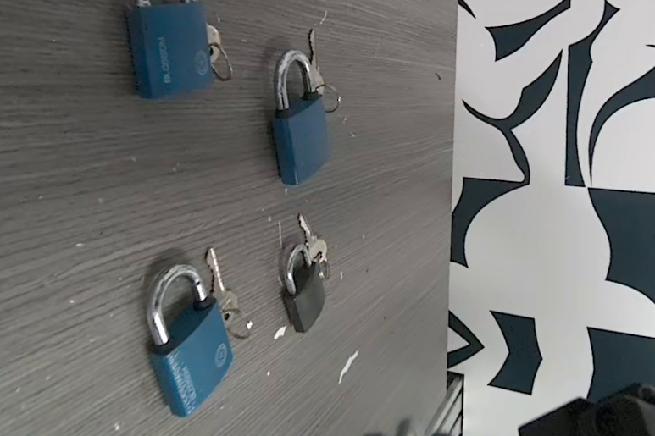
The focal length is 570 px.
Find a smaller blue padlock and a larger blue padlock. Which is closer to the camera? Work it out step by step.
Smaller blue padlock: at (191, 356), depth ≈ 25.6 cm
Larger blue padlock: at (163, 29), depth ≈ 23.1 cm
Comparison: 23.1 < 25.6
Closer to the camera: larger blue padlock
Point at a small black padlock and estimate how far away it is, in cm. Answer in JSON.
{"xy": [304, 279], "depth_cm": 35.6}
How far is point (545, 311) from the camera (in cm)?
73.4
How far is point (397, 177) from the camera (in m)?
0.528
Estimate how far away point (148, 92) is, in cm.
23.2
